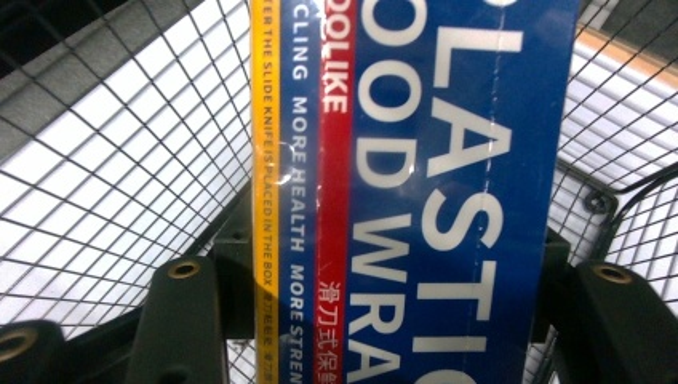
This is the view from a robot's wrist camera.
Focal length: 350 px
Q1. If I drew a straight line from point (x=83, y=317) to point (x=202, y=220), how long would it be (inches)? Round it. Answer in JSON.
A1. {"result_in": 3}

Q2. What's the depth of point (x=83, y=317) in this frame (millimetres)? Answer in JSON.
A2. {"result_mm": 196}

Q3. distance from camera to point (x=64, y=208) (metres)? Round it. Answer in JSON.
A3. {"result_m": 0.22}

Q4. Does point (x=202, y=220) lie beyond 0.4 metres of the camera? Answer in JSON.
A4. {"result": false}

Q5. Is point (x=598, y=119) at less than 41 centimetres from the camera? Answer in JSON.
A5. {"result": true}

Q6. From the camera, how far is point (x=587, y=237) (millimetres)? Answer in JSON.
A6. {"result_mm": 215}

